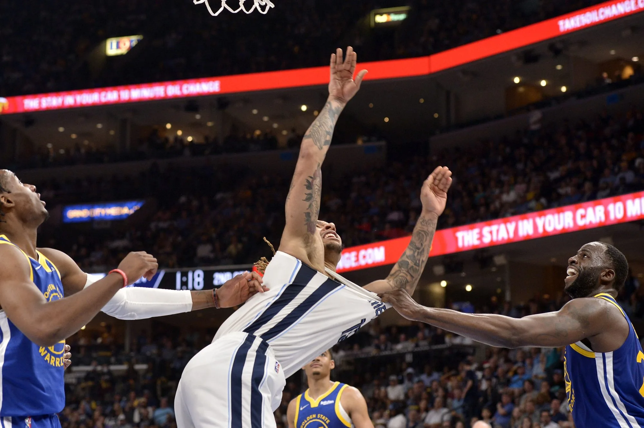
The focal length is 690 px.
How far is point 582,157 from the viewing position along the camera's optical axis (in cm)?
1942

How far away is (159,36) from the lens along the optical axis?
1264 inches

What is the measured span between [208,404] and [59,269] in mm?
1173

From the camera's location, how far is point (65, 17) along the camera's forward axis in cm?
3331

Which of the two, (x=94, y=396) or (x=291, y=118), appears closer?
(x=94, y=396)

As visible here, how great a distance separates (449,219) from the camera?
19.8 metres

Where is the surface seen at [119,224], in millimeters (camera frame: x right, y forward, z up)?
(-8305, 28234, -436)

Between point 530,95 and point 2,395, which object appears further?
point 530,95

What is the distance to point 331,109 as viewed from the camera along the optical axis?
425 centimetres

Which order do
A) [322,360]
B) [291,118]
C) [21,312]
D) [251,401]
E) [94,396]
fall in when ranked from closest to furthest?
[21,312] < [251,401] < [322,360] < [94,396] < [291,118]

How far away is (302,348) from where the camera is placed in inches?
151

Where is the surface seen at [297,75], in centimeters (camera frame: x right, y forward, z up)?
(-99, 2723, 549)

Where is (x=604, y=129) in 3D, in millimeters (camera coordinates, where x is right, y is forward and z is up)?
(8535, 20781, 2558)

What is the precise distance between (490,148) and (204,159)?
11956mm

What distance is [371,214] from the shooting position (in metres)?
23.1

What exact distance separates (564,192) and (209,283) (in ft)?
35.2

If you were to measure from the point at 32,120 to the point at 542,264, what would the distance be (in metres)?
23.3

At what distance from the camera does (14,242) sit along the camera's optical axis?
348cm

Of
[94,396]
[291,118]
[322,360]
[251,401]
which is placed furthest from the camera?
[291,118]

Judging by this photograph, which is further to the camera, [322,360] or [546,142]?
[546,142]

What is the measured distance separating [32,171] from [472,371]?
23108 mm

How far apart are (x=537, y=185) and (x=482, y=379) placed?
22.6 ft

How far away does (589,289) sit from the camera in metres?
4.11
